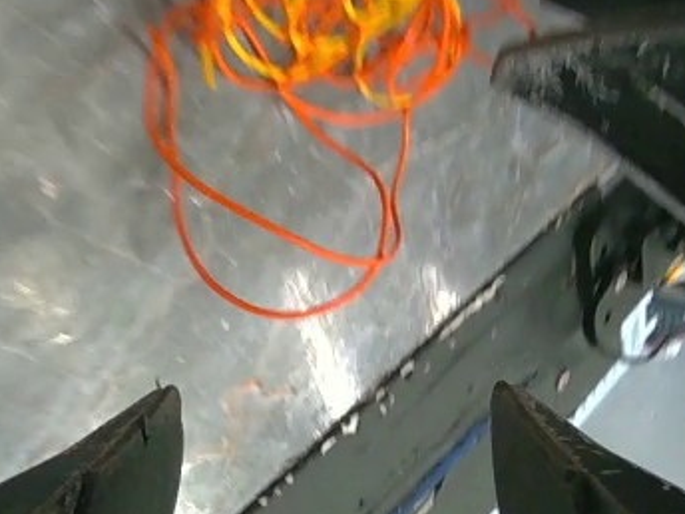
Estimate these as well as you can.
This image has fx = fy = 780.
Guess how far point (556,267) is from the lens.

35.2 centimetres

need distance point (279,327) to point (40,361)

7.6 centimetres

Give me the depth of point (92,128).

18.1 centimetres

Distance of point (40,361) from camera < 40 centimetres?

Yep

How far off is point (369,130) from whoever took this picture?

24.6 centimetres

